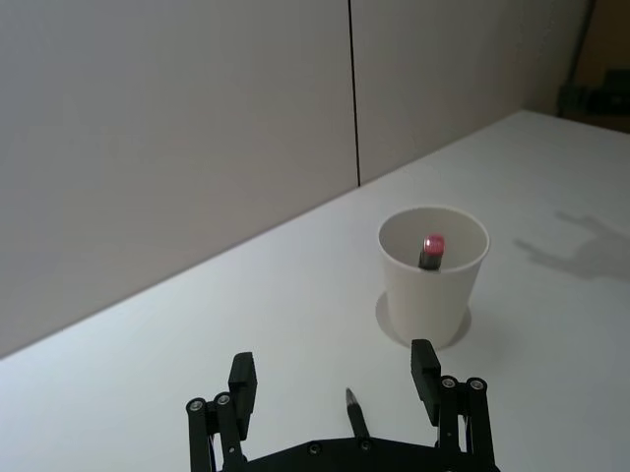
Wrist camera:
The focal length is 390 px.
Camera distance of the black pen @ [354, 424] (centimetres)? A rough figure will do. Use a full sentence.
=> The camera depth at the black pen @ [354, 424] is 32 centimeters.
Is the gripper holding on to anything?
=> Nothing between its fingertips
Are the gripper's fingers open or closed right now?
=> The gripper is open, with its two fingers spread apart.
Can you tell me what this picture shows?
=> A black robot gripper is over a white table, with a dark pointed pen-like object near it and a white cup holding a dark item with a pinkish-red end.
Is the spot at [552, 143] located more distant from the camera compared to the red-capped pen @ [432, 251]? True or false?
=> true
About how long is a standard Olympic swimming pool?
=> 50 metres
